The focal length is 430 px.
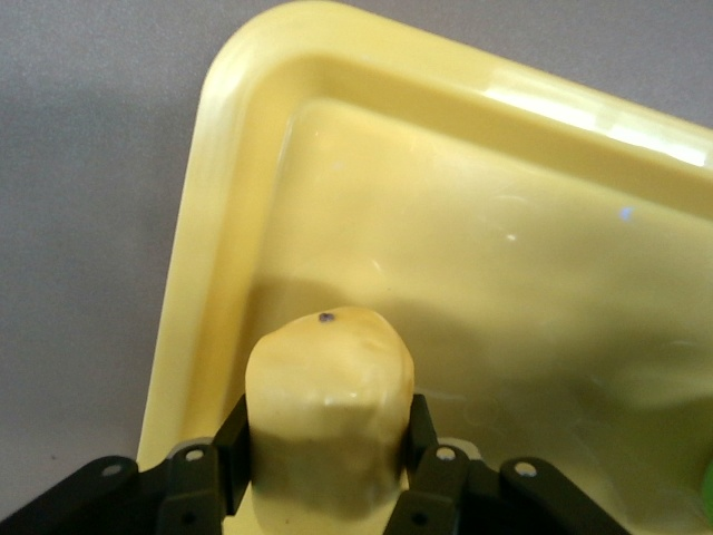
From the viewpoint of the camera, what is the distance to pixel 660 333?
0.615 feet

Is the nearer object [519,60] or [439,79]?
[439,79]

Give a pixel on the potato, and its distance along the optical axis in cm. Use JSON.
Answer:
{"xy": [328, 411], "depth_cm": 12.4}

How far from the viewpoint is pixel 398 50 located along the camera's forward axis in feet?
0.45

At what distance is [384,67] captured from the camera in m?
0.14

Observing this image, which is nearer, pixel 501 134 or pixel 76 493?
pixel 76 493

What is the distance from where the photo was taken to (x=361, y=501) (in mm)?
134

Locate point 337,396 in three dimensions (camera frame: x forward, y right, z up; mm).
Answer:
(124, -7, -36)

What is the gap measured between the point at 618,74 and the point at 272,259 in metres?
0.15

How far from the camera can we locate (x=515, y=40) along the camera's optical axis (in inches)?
6.15

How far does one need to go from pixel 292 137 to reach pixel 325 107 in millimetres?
17

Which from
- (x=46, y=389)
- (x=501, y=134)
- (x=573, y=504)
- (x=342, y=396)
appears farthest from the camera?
(x=46, y=389)

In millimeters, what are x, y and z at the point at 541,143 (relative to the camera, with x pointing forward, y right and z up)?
(154, 65, 46)

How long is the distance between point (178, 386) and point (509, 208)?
0.499 ft

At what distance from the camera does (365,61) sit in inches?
5.43

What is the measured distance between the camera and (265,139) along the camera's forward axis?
16.3cm

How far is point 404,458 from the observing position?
139 mm

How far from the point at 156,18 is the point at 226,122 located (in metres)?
0.05
